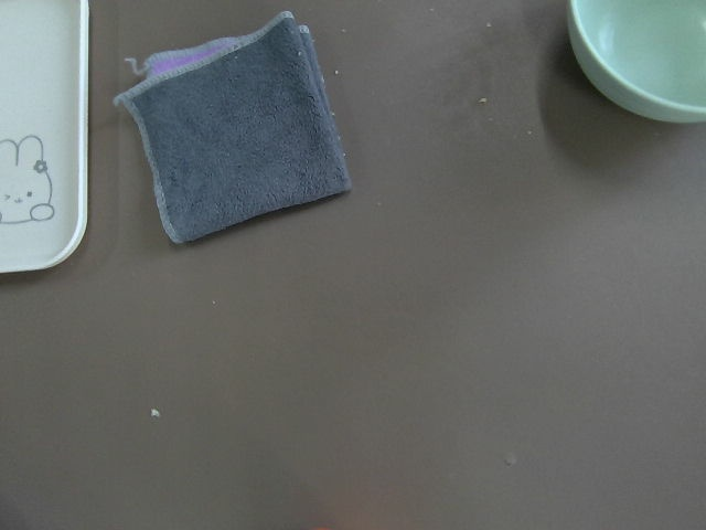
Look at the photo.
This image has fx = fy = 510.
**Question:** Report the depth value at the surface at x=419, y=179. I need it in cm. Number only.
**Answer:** 32.1

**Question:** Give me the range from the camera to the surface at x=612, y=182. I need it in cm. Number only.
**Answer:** 30.5

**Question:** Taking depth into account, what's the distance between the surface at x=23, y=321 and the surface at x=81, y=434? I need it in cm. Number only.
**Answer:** 8.7

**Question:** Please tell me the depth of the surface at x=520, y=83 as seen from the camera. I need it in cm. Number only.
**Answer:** 32.0

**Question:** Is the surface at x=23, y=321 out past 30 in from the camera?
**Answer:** No.

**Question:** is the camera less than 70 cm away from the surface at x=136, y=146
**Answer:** Yes.

